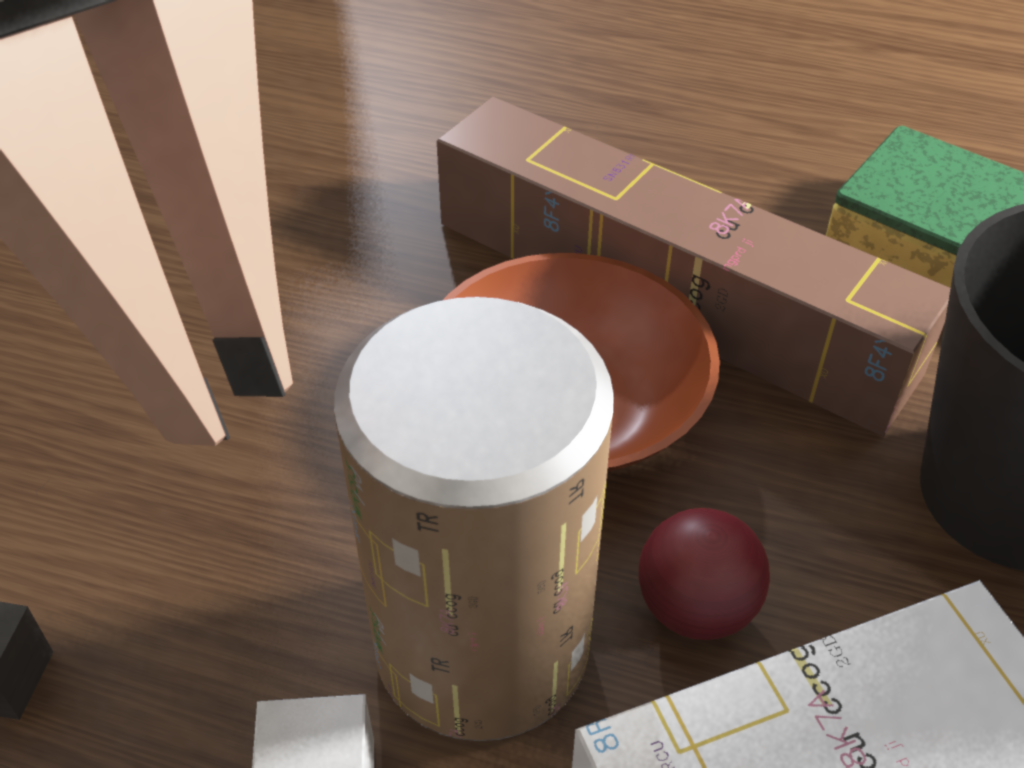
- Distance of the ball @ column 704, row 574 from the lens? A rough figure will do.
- Approx. 34 centimeters
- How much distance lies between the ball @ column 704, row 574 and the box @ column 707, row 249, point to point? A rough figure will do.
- Approx. 13 centimeters
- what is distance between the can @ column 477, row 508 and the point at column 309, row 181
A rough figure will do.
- Approx. 30 centimeters
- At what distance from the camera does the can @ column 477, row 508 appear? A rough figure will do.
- Approx. 26 centimeters
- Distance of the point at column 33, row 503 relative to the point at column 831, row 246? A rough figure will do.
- Approx. 29 centimeters
